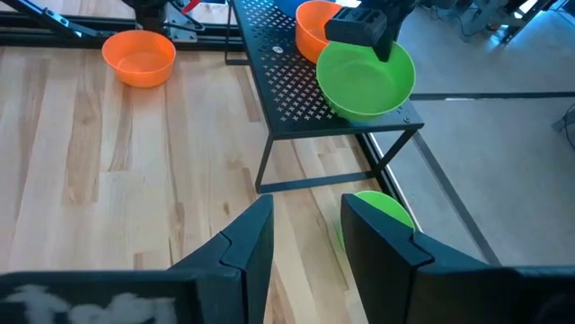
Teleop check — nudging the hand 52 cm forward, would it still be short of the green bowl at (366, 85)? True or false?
False
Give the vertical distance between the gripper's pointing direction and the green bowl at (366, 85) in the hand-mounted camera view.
Up: 1.2 cm
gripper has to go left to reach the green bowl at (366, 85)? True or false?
False
